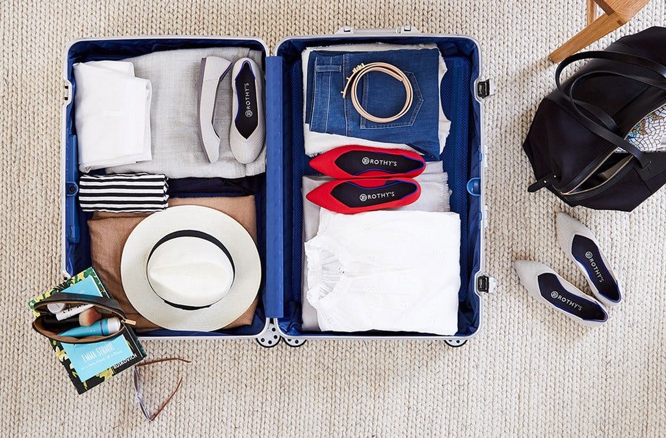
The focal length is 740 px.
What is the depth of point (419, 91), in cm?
161.0
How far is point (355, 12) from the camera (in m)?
1.794
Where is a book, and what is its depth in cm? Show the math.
Pixel: (94, 353)
Opposite edges: (69, 279), (106, 379)
Apparent size = √((106 - 69)² + (379 - 279)²) = 107 px
Actual size ≈ 22.8 cm
Distance = focal length × actual size / apparent size = 740 × 22.8 / 107 = 157.7 cm
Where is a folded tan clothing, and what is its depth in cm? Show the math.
Pixel: (121, 229)
Opposite edges: (93, 262), (255, 223)
Apparent size = √((255 - 93)² + (262 - 223)²) = 167 px
Actual size ≈ 37.5 cm
Distance = focal length × actual size / apparent size = 740 × 37.5 / 167 = 166.2 cm
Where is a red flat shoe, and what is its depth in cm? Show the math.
Pixel: (368, 163)
Opposite edges: (309, 162), (424, 163)
Apparent size = √((424 - 309)² + (163 - 162)²) = 115 px
Actual size ≈ 25.3 cm
Distance = focal length × actual size / apparent size = 740 × 25.3 / 115 = 162.8 cm
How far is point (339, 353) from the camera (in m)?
1.804
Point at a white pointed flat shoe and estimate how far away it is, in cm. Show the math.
Pixel: (246, 111)
Opposite edges: (246, 58), (246, 163)
Apparent size = 163 - 58 = 105 px
Actual size ≈ 23.2 cm
Distance = focal length × actual size / apparent size = 740 × 23.2 / 105 = 163.5 cm
